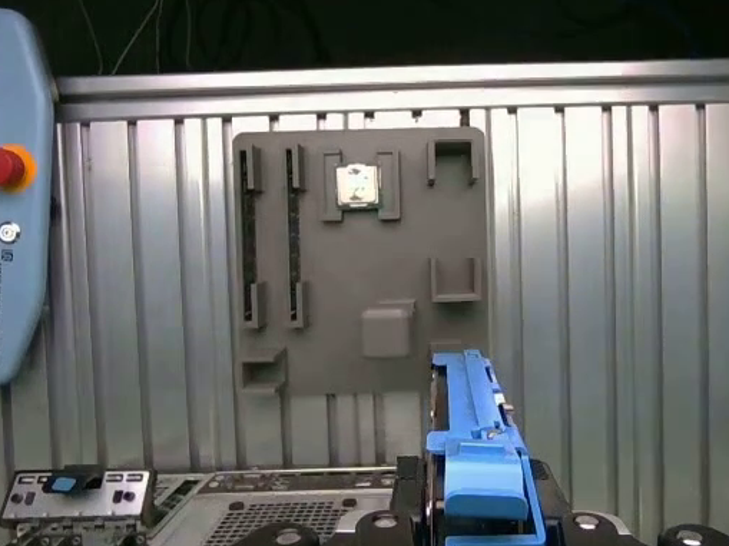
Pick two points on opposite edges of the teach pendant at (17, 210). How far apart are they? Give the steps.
Physical span ≈ 28.2 cm
Edge pixels: (17, 15), (17, 374)
Span in pixels = 374 - 15 = 359 px
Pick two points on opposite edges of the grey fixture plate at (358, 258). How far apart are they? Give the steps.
Physical span ≈ 21.3 cm
Edge pixels: (360, 132), (360, 391)
Span in pixels = 391 - 132 = 259 px
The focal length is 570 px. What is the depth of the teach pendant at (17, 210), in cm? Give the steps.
Depth = focal length · physical span / span in pixels = 570 · 28.2 / 359 = 44.8 cm
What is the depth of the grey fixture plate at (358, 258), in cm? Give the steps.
Depth = focal length · physical span / span in pixels = 570 · 21.3 / 259 = 46.9 cm
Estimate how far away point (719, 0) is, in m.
1.290
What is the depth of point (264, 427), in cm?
47.7
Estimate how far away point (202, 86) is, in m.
0.467
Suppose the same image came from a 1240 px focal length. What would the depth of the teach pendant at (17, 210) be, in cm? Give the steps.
Depth = focal length · physical span / span in pixels = 1240 · 28.2 / 359 = 97.4 cm
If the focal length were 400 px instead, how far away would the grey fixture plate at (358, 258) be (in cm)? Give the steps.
Depth = focal length · physical span / span in pixels = 400 · 21.3 / 259 = 32.9 cm
